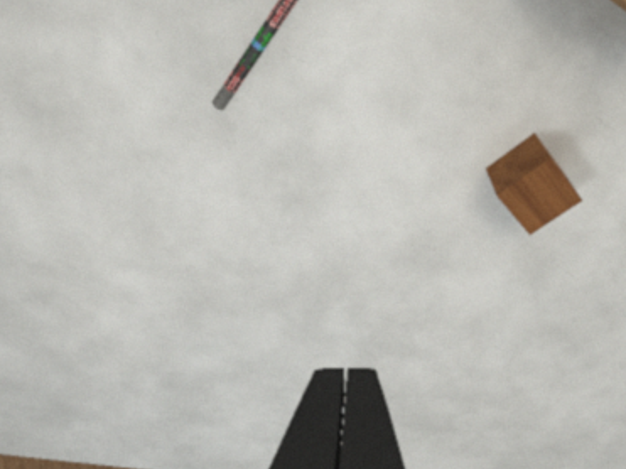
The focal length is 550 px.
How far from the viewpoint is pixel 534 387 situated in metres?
0.452

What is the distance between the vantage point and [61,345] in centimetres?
46.1

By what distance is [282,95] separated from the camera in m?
0.335

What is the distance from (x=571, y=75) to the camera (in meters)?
0.311

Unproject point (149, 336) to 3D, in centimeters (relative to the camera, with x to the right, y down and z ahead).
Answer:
(-12.6, 8.1, 45.0)

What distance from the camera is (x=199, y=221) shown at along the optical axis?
0.388m

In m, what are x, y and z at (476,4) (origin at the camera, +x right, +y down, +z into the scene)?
(0.090, -0.125, 0.297)

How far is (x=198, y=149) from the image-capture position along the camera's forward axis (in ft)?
1.177

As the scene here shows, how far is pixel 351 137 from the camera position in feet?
1.131

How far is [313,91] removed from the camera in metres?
0.332

